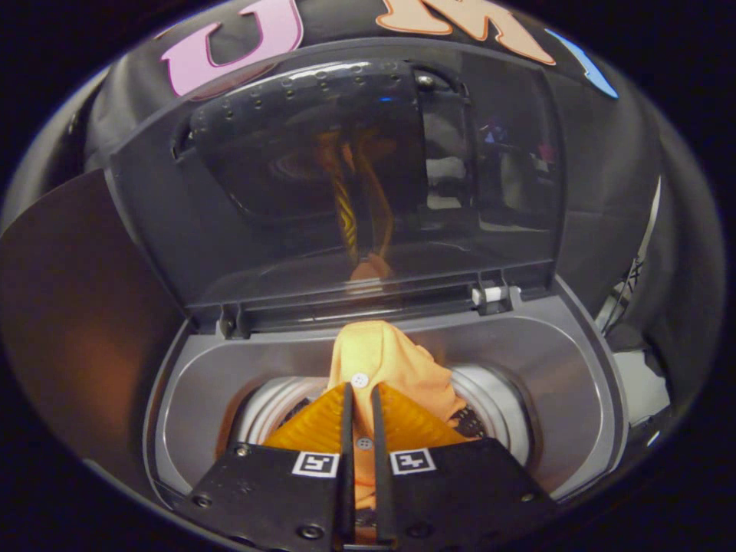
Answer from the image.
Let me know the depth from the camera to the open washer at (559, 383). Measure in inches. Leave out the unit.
4.7
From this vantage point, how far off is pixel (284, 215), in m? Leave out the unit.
0.159
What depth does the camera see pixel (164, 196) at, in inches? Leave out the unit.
5.5
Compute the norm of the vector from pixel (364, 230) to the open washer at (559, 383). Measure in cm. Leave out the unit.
18.7
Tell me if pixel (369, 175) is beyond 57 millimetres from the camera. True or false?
true
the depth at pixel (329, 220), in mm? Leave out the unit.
163
